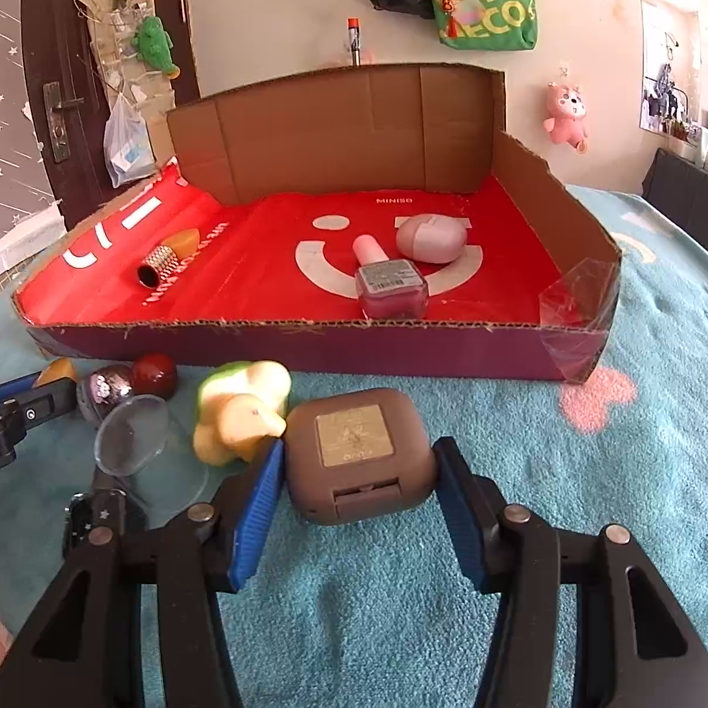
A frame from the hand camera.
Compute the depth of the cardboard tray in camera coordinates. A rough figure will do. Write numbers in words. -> Thirty-four centimetres.
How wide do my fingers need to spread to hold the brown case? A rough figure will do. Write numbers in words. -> Five centimetres.
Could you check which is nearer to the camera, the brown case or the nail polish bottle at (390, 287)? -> The brown case.
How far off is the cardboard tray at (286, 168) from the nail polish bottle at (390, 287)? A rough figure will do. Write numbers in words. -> Twenty-five centimetres.
